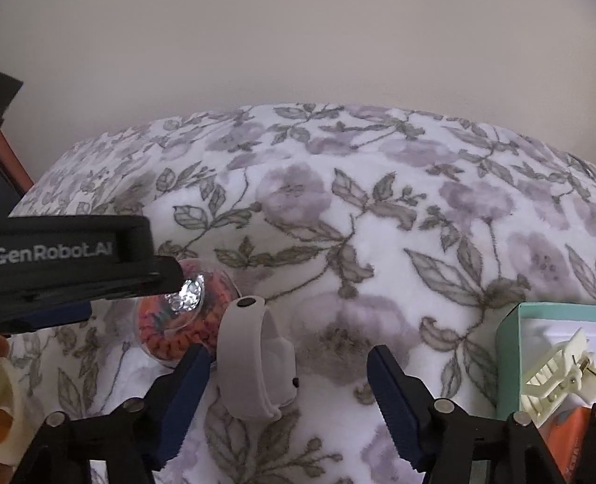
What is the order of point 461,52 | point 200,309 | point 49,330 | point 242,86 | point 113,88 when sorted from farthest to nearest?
point 113,88 > point 242,86 > point 461,52 > point 49,330 > point 200,309

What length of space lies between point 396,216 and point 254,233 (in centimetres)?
10.8

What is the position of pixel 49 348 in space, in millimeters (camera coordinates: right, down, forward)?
(-230, 92, 179)

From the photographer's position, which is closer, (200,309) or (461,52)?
(200,309)

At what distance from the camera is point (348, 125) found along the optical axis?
0.302 meters

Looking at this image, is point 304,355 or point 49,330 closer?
point 304,355

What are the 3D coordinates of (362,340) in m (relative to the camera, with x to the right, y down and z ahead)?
(0.036, 0.055, 0.153)

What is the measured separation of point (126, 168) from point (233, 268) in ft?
0.933

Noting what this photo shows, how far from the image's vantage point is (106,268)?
6.6 cm

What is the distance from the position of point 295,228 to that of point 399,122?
18.9cm

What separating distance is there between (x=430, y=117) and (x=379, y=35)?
11.7 cm

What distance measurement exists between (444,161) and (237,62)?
310mm

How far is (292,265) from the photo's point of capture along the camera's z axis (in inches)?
7.64

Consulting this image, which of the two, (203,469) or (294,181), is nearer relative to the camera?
(203,469)

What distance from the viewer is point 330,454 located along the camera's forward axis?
0.115 m

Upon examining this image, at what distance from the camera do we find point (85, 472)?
0.043 metres

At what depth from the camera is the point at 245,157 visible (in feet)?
0.968

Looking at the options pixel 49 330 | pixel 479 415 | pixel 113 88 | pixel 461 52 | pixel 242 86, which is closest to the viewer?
pixel 479 415

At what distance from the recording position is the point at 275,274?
192 mm

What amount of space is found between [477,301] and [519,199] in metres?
0.121

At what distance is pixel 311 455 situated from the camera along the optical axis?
0.116 meters

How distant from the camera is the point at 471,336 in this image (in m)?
0.141

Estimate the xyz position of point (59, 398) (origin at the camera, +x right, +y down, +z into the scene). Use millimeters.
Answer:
(-193, 120, 147)
